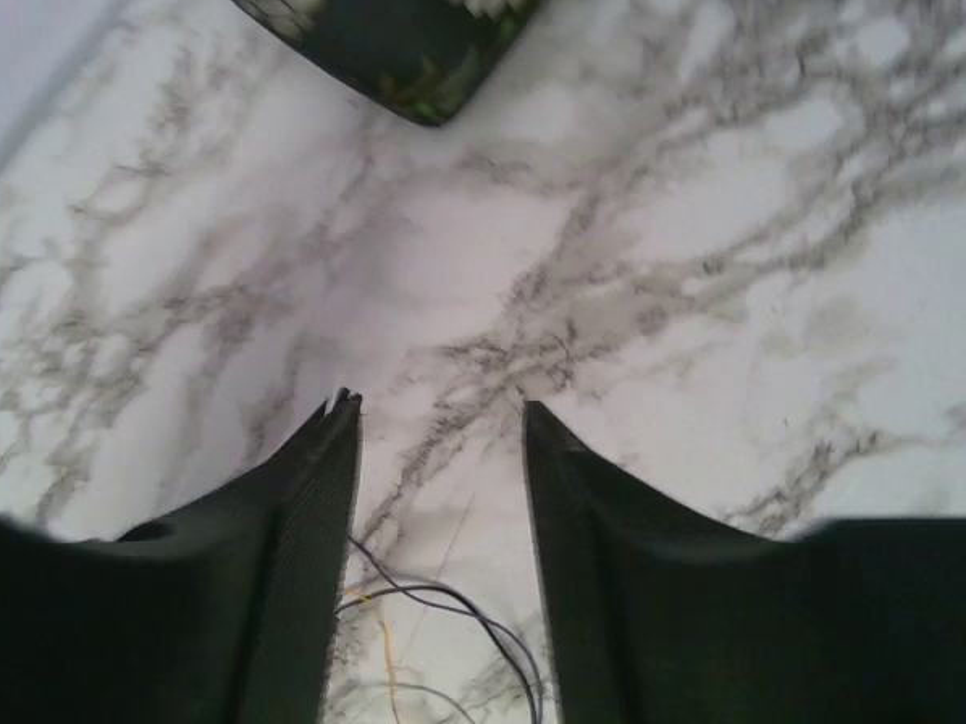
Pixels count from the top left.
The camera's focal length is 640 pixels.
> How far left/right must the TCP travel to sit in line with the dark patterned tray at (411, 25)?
0.017 meters left.
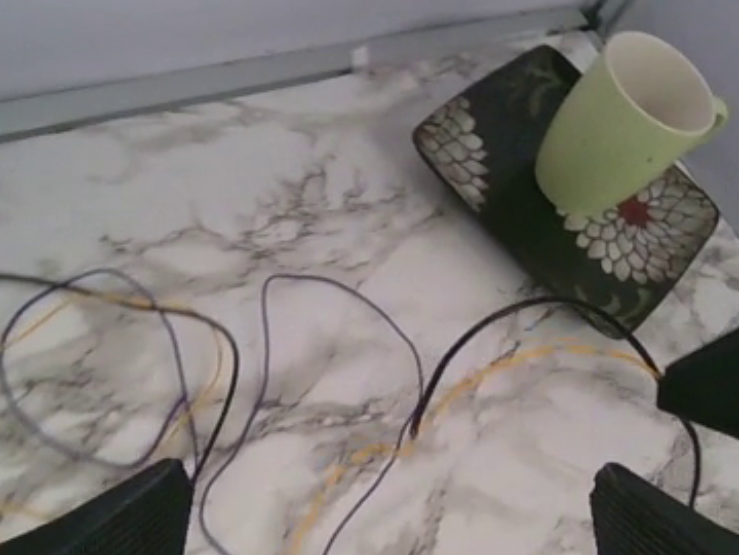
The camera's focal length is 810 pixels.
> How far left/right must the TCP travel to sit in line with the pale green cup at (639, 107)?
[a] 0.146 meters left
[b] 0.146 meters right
[b]
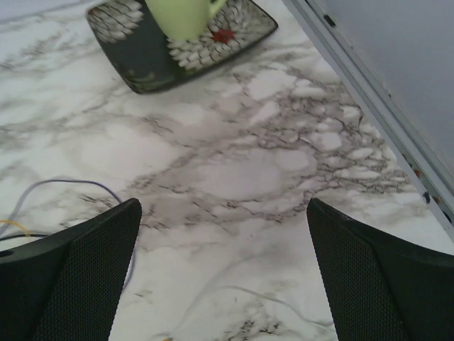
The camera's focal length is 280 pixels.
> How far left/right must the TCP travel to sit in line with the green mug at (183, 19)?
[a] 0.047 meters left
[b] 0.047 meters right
[a]
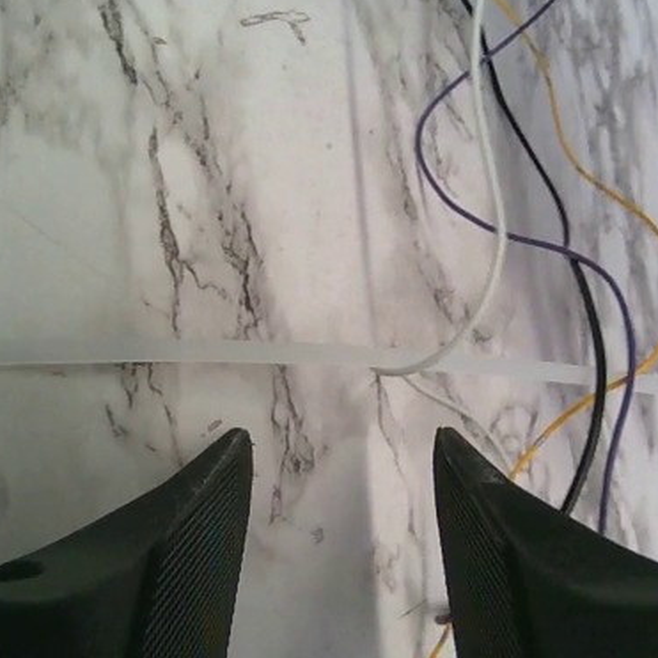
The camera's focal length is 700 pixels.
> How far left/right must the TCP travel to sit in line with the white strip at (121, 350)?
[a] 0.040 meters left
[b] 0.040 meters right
[a]
